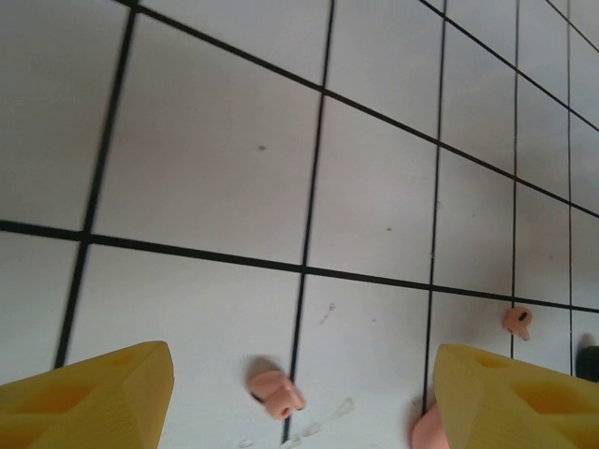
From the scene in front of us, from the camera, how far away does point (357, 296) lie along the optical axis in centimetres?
20.8

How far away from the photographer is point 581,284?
1.177 feet

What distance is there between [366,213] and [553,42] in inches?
12.54

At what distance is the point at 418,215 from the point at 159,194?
0.529 feet

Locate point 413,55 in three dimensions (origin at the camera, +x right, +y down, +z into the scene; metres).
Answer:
(0.079, -0.117, 0.251)

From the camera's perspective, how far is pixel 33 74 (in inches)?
5.32

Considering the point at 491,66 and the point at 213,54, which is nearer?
the point at 213,54

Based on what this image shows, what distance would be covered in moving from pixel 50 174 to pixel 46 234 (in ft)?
0.07

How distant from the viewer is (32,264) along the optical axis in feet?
0.43

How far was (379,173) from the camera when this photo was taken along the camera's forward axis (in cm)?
22.5

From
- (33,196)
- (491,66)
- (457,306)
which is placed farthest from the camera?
(491,66)

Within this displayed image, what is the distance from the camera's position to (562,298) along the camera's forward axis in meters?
0.34

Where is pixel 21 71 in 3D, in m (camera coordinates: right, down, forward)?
(-0.101, -0.056, 0.133)

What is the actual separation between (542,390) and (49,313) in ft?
0.49

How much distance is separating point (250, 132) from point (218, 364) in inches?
4.29

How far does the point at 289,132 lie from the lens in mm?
193

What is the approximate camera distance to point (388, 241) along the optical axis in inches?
8.83

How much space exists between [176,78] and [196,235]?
0.231 feet

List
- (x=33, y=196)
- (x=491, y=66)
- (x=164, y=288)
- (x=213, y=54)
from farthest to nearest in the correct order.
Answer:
(x=491, y=66) → (x=213, y=54) → (x=164, y=288) → (x=33, y=196)

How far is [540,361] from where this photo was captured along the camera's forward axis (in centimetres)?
30.8

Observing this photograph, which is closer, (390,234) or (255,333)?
(255,333)

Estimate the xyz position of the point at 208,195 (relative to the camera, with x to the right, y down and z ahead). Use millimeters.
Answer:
(-40, -14, 167)

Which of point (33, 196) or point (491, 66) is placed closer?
point (33, 196)
